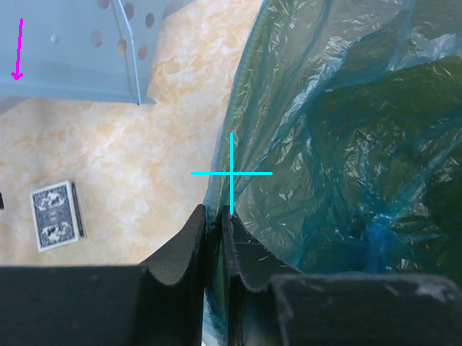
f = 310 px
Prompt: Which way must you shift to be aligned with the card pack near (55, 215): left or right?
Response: Left.

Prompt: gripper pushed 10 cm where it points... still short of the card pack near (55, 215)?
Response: Yes.

